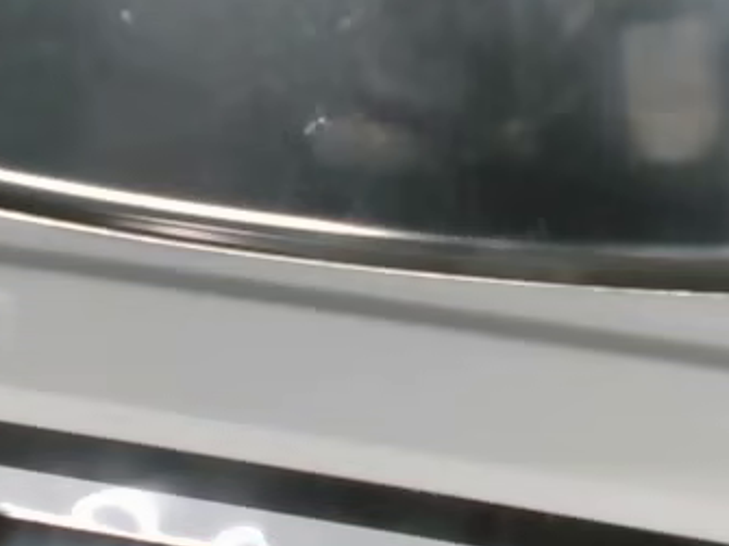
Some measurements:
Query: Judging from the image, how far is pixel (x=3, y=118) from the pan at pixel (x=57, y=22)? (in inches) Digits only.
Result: 0.6
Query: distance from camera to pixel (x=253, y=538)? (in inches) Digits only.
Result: 7.0
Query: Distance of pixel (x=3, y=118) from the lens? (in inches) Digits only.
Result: 6.6
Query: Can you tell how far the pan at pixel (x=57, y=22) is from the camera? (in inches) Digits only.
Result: 6.8
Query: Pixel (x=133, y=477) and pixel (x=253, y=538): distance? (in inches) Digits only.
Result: 0.7
